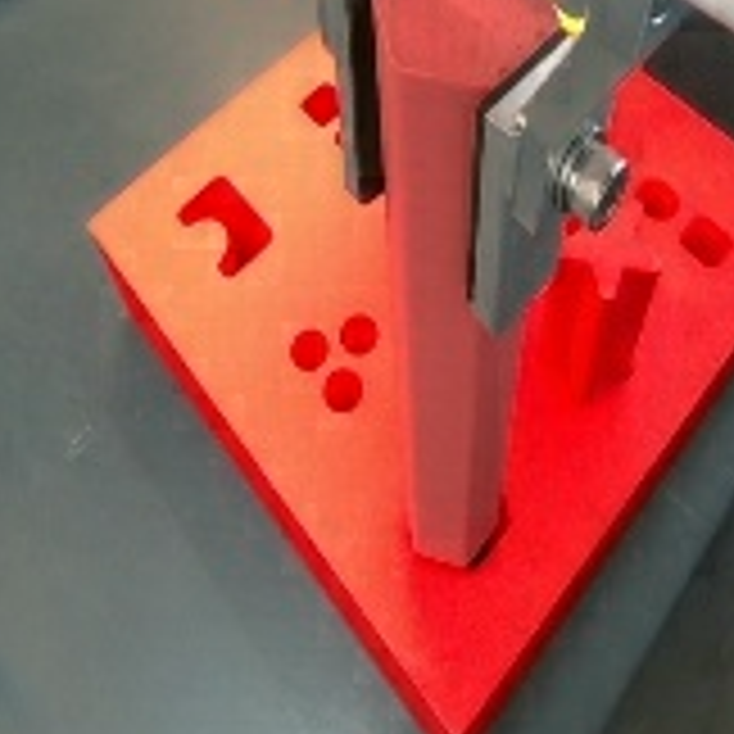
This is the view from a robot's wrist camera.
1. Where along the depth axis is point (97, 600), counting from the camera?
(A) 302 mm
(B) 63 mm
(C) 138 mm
A
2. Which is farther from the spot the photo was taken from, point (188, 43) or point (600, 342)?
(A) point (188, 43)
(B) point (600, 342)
A
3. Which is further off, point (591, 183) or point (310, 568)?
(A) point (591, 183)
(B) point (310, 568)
B
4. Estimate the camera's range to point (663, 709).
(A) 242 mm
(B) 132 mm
A
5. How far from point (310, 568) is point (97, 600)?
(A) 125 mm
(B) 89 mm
B
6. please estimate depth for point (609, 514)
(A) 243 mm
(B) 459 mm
A
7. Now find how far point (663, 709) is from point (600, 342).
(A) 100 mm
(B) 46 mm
A
